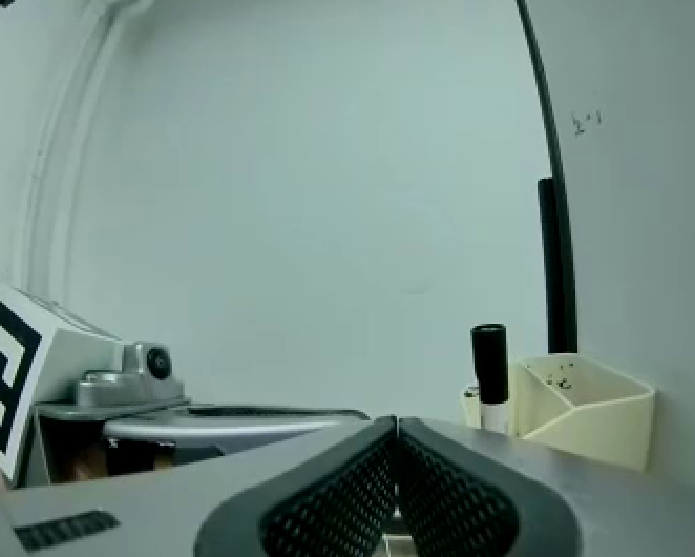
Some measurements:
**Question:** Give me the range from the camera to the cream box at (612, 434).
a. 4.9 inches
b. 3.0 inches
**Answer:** a

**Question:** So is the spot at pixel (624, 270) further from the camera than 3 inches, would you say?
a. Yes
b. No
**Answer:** a

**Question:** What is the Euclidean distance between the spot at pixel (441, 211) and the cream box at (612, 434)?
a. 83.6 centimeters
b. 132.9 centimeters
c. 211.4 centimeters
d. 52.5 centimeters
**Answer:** b

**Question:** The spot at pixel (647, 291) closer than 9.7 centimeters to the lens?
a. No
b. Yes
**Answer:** a

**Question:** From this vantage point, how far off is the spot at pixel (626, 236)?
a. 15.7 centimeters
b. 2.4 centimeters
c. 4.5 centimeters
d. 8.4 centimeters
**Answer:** a

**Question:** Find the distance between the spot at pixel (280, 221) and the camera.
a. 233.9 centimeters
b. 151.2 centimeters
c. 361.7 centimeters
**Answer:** b

